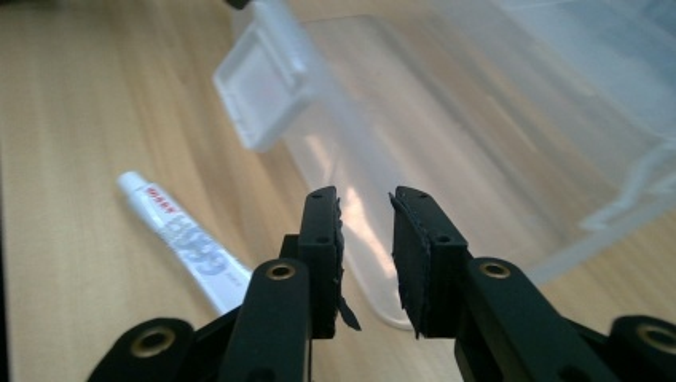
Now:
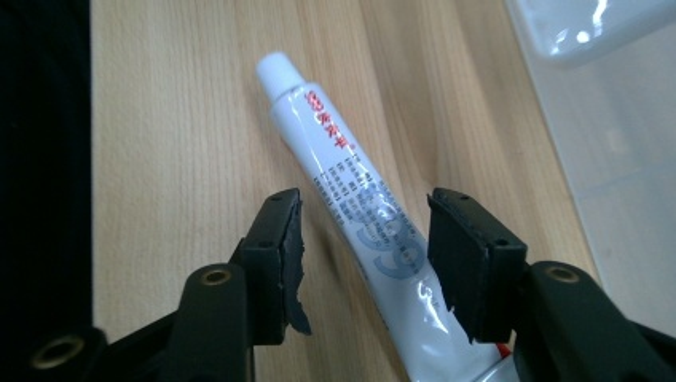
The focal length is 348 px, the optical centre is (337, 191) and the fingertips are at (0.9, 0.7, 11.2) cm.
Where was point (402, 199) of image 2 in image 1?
[221, 239]
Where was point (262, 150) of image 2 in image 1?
[129, 228]
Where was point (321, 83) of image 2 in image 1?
[164, 184]
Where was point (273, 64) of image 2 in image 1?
[128, 176]
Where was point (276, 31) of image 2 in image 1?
[132, 159]
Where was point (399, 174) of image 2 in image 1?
[218, 225]
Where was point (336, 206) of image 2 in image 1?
[172, 244]
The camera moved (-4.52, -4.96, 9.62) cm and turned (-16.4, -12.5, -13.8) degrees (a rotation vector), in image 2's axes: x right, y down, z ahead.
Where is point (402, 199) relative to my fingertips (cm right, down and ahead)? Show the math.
Match in image 1: (221, 239)
Lens distortion: small
Corrected for the turn = (221, 239) rotated by (16.4, 12.5, 13.8) degrees = (304, 120)
Disparity in x = 304 - 402 = -98 px
Pixels from centre = 304 - 337 = -33 px
Depth = (focal length × move right - pixels from centre × move ahead) / disparity = (348 × (-4.52) - (-33) × 9.62) / (-98) = (-1572.96 - (-317.46)) / (-98) = -1255.5 / (-98) = 12.8 cm
Right of the camera = (x - centre x) × depth / focal length = (402 - 337) × 12.8 / 348 = 2.4 cm
Down from the camera = (y - centre y) × depth / focal length = (199 - 191) × 12.8 / 348 = 0.3 cm
From the fingertips = (right, down, depth) - fingertips = (2.4, 0.3, 12.8) - (0.9, 0.7, 11.2) = (1.5, -0.4, 1.6) cm
Is that point where the fingertips would close? no
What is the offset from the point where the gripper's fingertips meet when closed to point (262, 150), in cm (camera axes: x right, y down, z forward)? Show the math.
Match in image 1: (129, 228)
Lens distortion: small
Corrected for the turn = (129, 228) rotated by (16.4, 12.5, 13.8) degrees = (226, 90)
Disparity in y = 90 - 150 = -60 px
Pixels from centre = 90 - 191 = -101 px
Depth = (focal length × move down - pixels from centre × move ahead) / disparity = (348 × (-4.96) - (-101) × 9.62) / (-60) = (-1726.08 - (-971.62)) / (-60) = -754.46 / (-60) = 12.6 cm
Right of the camera = (x - centre x) × depth / focal length = (262 - 337) × 12.6 / 348 = -2.7 cm
Down from the camera = (y - centre y) × depth / focal length = (150 - 191) × 12.6 / 348 = -1.5 cm
From the fingertips = (right, down, depth) - fingertips = (-2.7, -1.5, 12.6) - (0.9, 0.7, 11.2) = (-3.6, -2.2, 1.4) cm
Is that point where the fingertips would close? no
